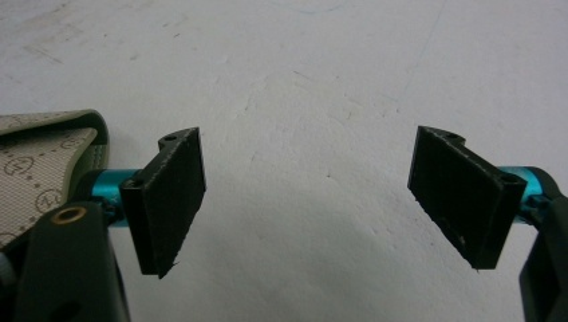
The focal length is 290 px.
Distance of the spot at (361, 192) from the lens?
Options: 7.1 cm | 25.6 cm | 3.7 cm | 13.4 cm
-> 13.4 cm
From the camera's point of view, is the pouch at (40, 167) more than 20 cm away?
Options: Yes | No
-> No
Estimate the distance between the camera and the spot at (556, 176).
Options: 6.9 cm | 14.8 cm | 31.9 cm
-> 14.8 cm
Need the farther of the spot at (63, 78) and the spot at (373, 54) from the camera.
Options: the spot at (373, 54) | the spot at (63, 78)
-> the spot at (373, 54)
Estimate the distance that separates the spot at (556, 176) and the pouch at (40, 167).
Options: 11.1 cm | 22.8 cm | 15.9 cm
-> 22.8 cm
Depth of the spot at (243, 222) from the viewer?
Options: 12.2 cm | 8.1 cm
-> 12.2 cm
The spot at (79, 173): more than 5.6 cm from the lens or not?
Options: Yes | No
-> Yes
